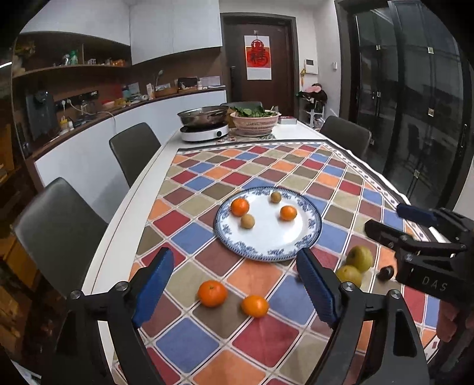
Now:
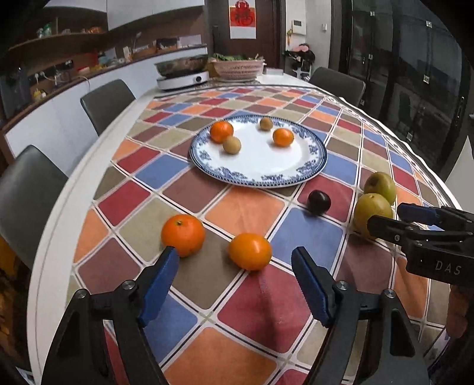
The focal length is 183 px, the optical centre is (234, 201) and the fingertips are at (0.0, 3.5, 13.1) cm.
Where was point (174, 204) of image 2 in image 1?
[204, 268]
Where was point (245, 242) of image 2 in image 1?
[252, 301]
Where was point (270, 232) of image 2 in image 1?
[269, 294]
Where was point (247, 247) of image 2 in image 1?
[252, 304]
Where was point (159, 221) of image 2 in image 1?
[193, 280]
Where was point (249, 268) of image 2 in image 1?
[254, 316]
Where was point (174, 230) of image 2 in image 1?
[208, 291]
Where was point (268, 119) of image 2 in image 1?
[278, 193]
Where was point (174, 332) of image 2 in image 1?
[202, 352]
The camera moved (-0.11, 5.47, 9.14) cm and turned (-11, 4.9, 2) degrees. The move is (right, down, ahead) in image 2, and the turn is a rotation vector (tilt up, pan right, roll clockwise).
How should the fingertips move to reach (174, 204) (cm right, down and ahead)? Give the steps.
In image 1: (204, 268)
Lens distortion: too large to triangulate
Depth by eye ≈ 21.0 cm
Right of the camera ≈ -7.3 cm
Down from the camera ≈ 0.4 cm
Offset = (right, down, depth) − fingertips = (-7.3, 0.4, 21.0) − (0.0, 3.5, 13.1) = (-7.3, -3.1, 7.9) cm
Between the fingers? no
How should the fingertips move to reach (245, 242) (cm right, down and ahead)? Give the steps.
In image 1: (252, 301)
Lens distortion: too large to triangulate
Depth by eye ≈ 14.4 cm
Right of the camera = (x − centre x) × depth / focal length = (245 − 234) × 14.4 / 183 = 0.9 cm
Down from the camera = (y − centre y) × depth / focal length = (242 − 201) × 14.4 / 183 = 3.2 cm
Offset = (right, down, depth) − fingertips = (0.9, 3.2, 14.4) − (0.0, 3.5, 13.1) = (0.9, -0.3, 1.3) cm
Between the fingers? maybe
